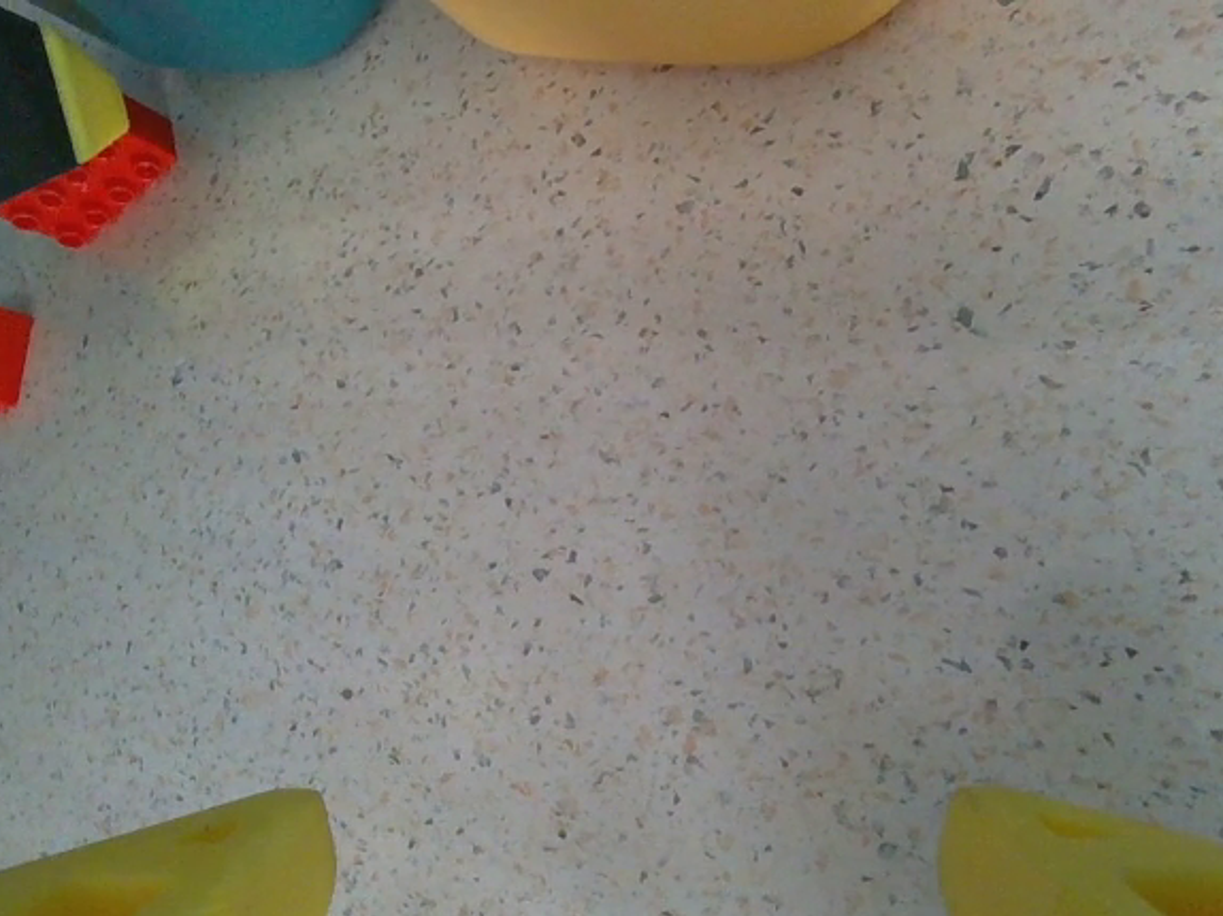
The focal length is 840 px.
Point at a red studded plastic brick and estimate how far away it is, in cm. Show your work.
Pixel: (71, 207)
Edges: (35, 230), (168, 120)
Size in the image = √((168 − 35)² + (230 − 120)²) = 173 px
Physical size ≈ 6.6 cm
Depth = focal length × physical size ÷ size in the image = 840 × 6.6 ÷ 173 = 32.0 cm
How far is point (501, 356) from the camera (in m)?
0.22
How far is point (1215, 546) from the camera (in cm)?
14.1
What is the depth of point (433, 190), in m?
0.24
